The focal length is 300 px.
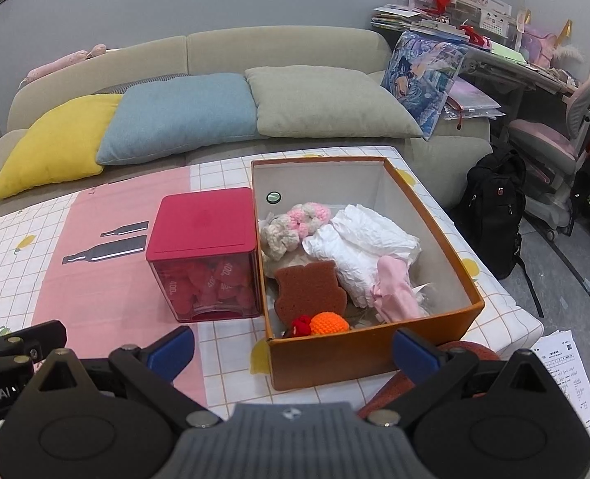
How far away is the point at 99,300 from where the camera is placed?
15.16 inches

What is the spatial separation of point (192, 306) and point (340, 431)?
0.334 m

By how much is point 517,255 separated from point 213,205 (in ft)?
3.578

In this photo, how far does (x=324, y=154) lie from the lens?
701 millimetres

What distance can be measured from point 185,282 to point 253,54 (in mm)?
1202

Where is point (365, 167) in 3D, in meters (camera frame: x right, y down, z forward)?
(0.110, -0.113, 0.468)

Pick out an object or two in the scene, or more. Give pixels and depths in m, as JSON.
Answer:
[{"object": "orange box", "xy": [375, 352], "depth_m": 0.272}]

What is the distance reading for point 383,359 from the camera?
0.945ft

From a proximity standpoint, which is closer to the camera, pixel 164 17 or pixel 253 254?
pixel 253 254

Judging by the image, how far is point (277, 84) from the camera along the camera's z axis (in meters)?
0.772

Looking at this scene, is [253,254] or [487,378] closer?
[487,378]

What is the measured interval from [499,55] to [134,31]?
5.476ft

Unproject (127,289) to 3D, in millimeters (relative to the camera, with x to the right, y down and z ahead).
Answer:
(-247, 71, 403)

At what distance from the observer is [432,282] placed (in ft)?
1.119

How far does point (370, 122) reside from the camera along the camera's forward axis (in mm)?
731

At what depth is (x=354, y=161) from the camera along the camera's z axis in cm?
45.9

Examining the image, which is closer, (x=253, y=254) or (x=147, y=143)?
(x=253, y=254)

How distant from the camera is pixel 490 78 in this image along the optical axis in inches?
46.34
